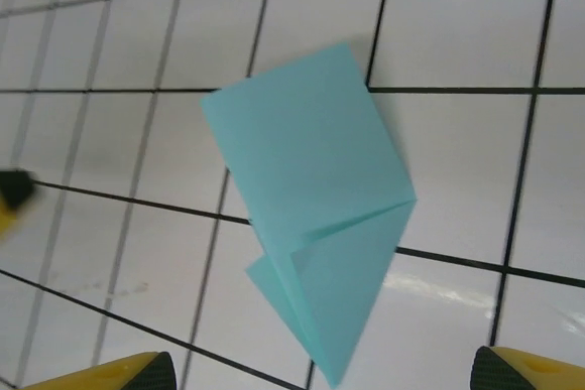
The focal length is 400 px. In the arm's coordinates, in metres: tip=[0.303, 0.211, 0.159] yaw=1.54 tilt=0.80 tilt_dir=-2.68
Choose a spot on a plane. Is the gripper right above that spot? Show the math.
Plane: pixel (315, 210)
Where the gripper would land: (440, 334)
Offset right in the image ≈ -0.060 m
Offset up in the image ≈ 0.074 m
Image right, in the arm's axes = (cos(yaw), sin(yaw)) = (cos(1.54), sin(1.54)) = (0.031, 1.000)
Image up, in the arm's axes = (-sin(yaw), cos(yaw)) = (-1.000, 0.031)
Move = offset right × image right + offset up × image up = -0.060 × (0.031, 1.000) + 0.074 × (-1.000, 0.031) = (-0.076, -0.058) m
New position = tip + move = (0.303, 0.211) + (-0.076, -0.058) = (0.227, 0.153) m
Distance to move = √((-0.076)² + (-0.058)²) = 0.096 m
Lined up (within 0.02 m)? 0.096 ≥ 0.02, so no
